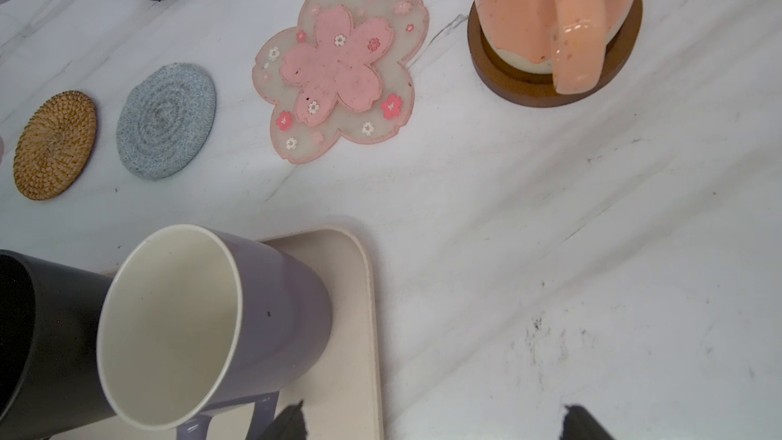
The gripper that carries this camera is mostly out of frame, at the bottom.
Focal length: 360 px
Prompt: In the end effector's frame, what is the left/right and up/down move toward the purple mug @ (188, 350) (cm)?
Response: 14.2 centimetres left and 7.3 centimetres down

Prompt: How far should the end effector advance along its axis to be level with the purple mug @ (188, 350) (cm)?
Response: 10.0 centimetres

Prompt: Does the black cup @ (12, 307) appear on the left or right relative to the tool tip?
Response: Left

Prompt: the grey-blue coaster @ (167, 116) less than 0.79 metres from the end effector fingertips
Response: Yes

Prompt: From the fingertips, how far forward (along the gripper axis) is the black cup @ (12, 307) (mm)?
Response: 103 millimetres

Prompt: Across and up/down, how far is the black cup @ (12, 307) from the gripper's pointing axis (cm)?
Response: 23.4 centimetres left and 4.4 centimetres down

